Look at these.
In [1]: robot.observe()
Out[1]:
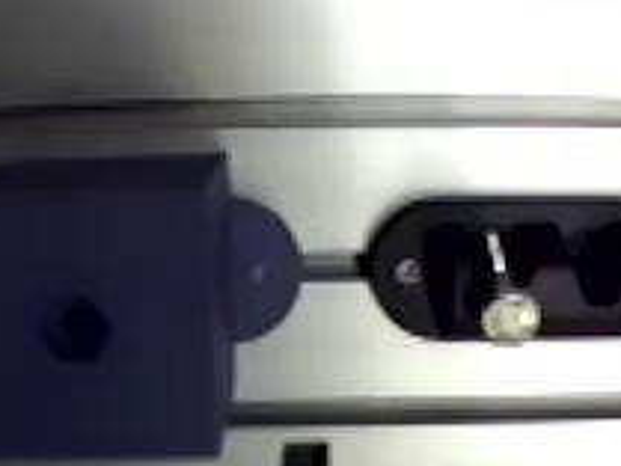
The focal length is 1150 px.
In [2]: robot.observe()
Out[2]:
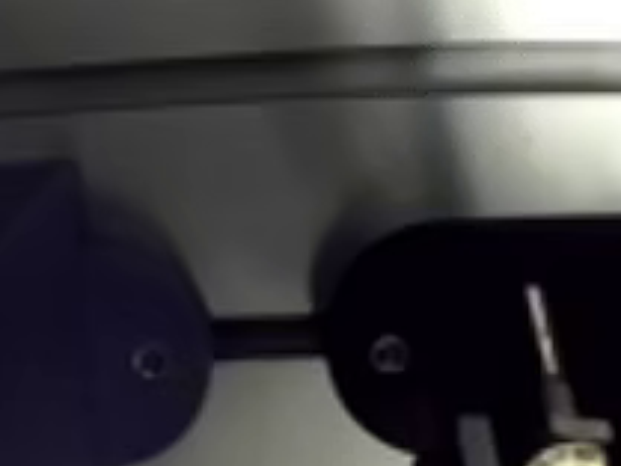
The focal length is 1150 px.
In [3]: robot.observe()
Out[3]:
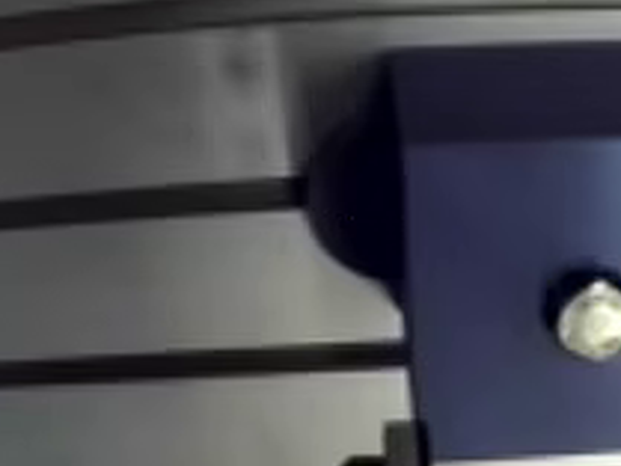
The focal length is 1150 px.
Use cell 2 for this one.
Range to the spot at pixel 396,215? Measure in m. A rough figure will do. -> It's about 0.21 m away.
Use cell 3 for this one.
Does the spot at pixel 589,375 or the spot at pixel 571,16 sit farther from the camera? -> The spot at pixel 571,16 is the more distant one.
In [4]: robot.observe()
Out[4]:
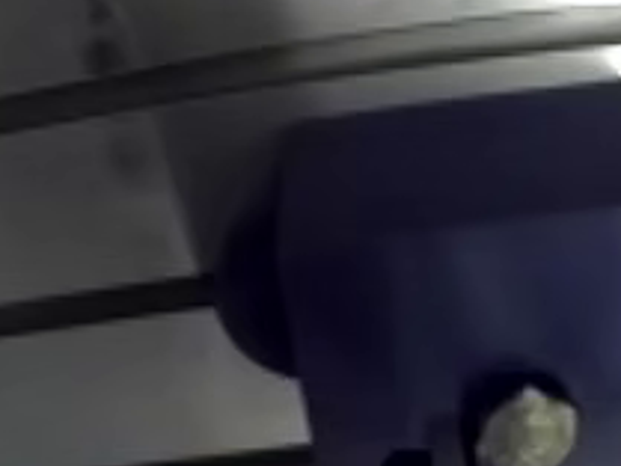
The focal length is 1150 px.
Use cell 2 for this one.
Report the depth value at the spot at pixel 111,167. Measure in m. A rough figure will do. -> Roughly 0.21 m.
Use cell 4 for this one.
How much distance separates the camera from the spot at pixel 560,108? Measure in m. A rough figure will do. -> It's 0.23 m away.
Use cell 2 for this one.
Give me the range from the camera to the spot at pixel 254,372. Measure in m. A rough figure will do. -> 0.22 m, roughly.
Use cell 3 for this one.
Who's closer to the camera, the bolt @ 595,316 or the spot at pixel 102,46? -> I'd say the bolt @ 595,316.
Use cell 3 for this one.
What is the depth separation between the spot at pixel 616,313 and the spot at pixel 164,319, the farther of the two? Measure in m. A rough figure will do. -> The spot at pixel 164,319 sits 0.09 m further back.
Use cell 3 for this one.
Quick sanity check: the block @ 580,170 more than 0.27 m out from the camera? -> No
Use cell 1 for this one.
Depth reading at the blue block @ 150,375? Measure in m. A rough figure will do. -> I'd estimate 0.30 m.
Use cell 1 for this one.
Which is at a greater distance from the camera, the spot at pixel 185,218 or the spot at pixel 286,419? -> The spot at pixel 286,419 lies farther out.
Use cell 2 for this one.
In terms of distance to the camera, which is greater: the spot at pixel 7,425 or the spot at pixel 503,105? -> The spot at pixel 503,105 is the farther one.
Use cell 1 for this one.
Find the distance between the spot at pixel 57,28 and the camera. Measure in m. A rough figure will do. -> Around 0.35 m.
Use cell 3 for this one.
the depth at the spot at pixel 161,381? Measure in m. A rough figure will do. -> The spot at pixel 161,381 sits about 0.32 m away.
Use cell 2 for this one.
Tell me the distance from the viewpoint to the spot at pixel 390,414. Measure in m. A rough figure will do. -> It's about 0.21 m away.
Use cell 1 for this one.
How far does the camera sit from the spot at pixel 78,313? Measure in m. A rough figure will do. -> Around 0.31 m.
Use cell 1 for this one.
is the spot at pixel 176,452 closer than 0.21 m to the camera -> No
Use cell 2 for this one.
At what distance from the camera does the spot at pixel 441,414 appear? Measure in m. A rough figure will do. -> 0.20 m, roughly.
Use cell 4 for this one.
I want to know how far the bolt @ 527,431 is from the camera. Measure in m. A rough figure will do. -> It's roughly 0.19 m from the lens.
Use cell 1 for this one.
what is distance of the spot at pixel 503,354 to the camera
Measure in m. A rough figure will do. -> 0.37 m from the camera.
